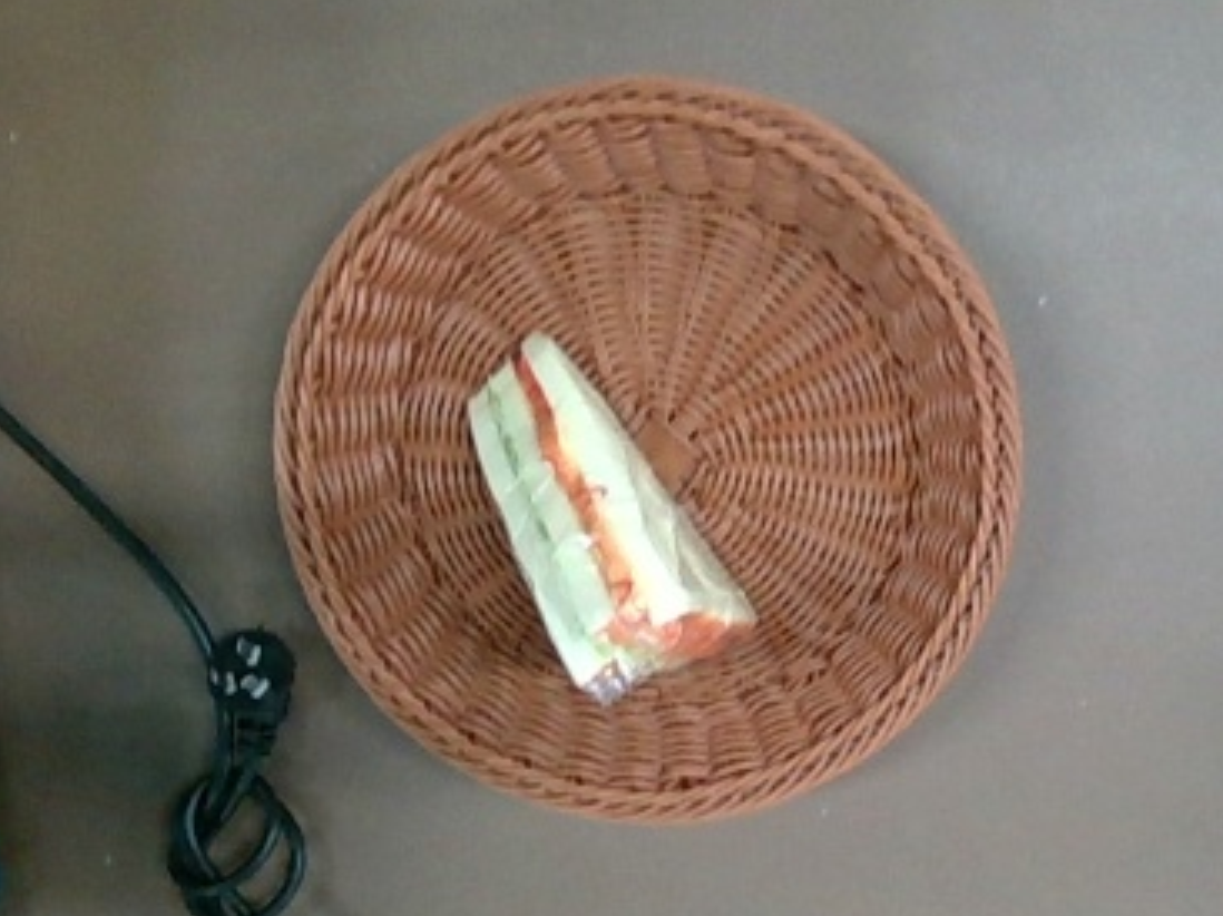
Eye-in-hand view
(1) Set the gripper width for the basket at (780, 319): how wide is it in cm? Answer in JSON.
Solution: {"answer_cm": 29.3}
